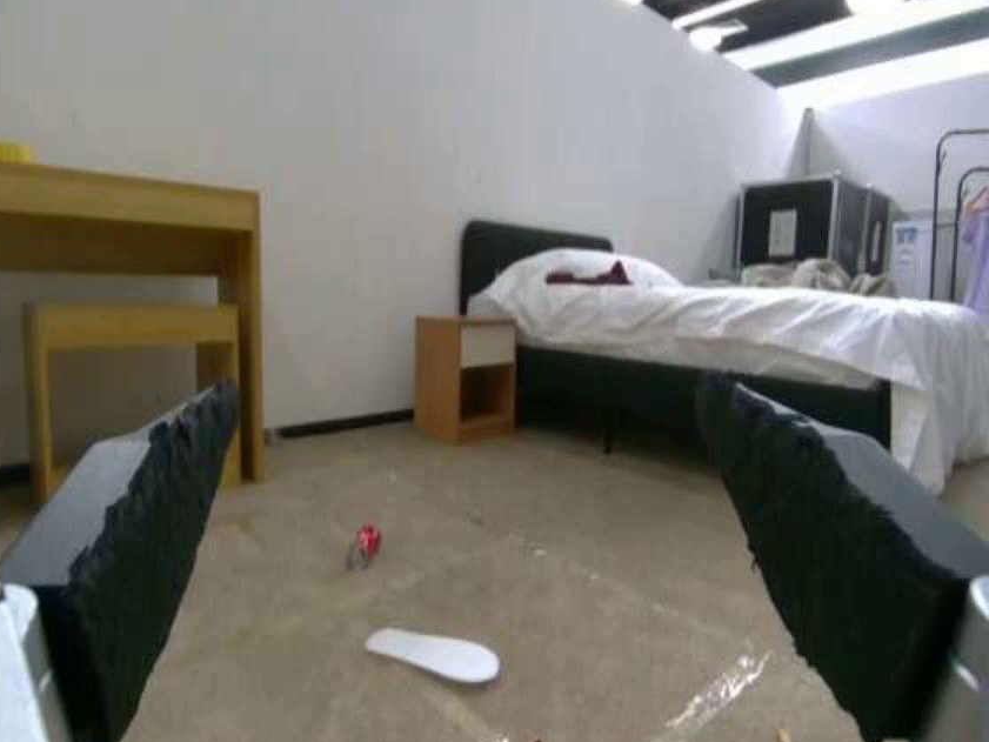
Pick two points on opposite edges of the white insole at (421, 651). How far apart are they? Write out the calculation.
True span ≈ 26.2 cm
Edge pixels: (369, 638), (497, 670)
Apparent span = √((497 - 369)² + (670 - 638)²) = 132 px
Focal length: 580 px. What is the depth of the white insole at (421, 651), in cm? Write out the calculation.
Distance from the camera = focal length × true span / apparent span = 580 × 26.2 / 132 = 115.1 cm
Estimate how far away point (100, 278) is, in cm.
210.2
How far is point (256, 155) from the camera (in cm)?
244.1
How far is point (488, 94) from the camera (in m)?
3.253
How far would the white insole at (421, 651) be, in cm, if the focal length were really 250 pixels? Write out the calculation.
Distance from the camera = focal length × true span / apparent span = 250 × 26.2 / 132 = 49.6 cm
